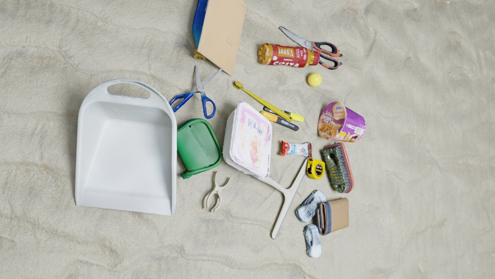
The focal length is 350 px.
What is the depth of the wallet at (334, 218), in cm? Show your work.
Opposite edges: (346, 198), (321, 234)
Physical size across the view ≈ 12.4 cm
Apparent size = √((346 − 321)² + (234 − 198)²) = 44 px
Depth = focal length × physical size / apparent size = 350 × 12.4 / 44 = 98.6 cm
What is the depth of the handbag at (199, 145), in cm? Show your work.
Opposite edges: (196, 118), (196, 174)
Physical size across the view ≈ 13.6 cm
Apparent size = 174 − 118 = 56 px
Depth = focal length × physical size / apparent size = 350 × 13.6 / 56 = 85.0 cm
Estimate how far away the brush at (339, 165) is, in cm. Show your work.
Opposite edges: (331, 144), (346, 193)
Physical size across the view ≈ 14.6 cm
Apparent size = √((346 − 331)² + (193 − 144)²) = 51 px
Depth = focal length × physical size / apparent size = 350 × 14.6 / 51 = 100.2 cm
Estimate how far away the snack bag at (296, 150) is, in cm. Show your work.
Opposite edges: (281, 148), (311, 150)
Physical size across the view ≈ 8.4 cm
Apparent size = √((311 − 281)² + (150 − 148)²) = 30 px
Depth = focal length × physical size / apparent size = 350 × 8.4 / 30 = 98.0 cm
